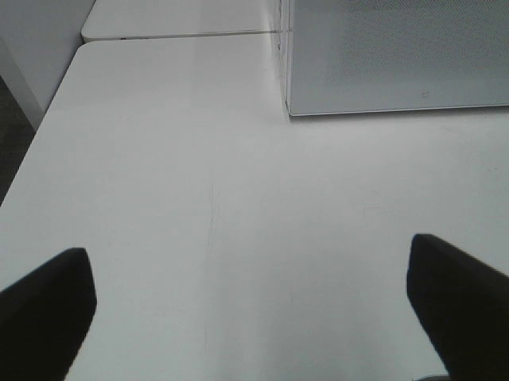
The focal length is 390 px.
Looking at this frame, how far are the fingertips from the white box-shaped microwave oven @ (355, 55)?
The white box-shaped microwave oven @ (355, 55) sits 402 millimetres from the gripper's fingertips.
